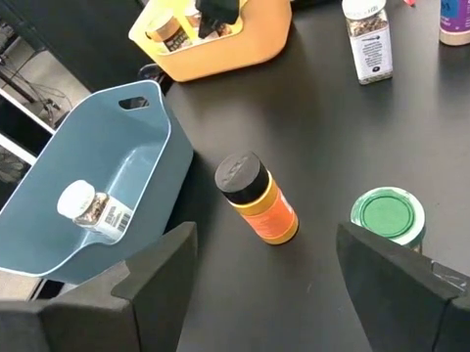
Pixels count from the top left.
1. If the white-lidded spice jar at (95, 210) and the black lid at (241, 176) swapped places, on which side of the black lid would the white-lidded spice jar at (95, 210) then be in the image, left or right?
right
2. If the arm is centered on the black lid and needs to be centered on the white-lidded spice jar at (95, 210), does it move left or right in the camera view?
left
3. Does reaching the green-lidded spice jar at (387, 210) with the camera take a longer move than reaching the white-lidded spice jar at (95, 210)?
no
